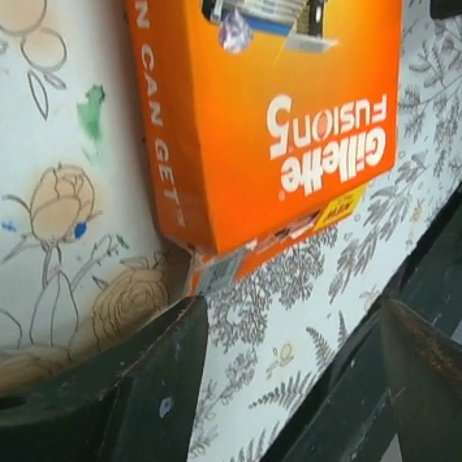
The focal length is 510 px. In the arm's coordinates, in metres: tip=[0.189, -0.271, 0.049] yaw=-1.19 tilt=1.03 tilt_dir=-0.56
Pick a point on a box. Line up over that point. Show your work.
Box: at (264, 35)
Where the gripper would land: (224, 286)
Offset right in the picture ≈ 0.003 m
Offset up in the picture ≈ 0.074 m
Picture right, in the arm's axes = (cos(yaw), sin(yaw)) = (cos(-1.19), sin(-1.19)) = (0.372, -0.928)
Picture up, in the arm's axes = (-sin(yaw), cos(yaw)) = (0.928, 0.372)
Move = offset right * picture right + offset up * picture up = 0.003 * (0.372, -0.928) + 0.074 * (0.928, 0.372) = (0.070, 0.025) m
Goal = tip + move = (0.189, -0.271) + (0.070, 0.025) = (0.259, -0.246) m
Length of the move = sqrt(0.070^2 + 0.025^2) = 0.074 m
Already lined up (within 0.02 m)? 0.074 >= 0.02, so no
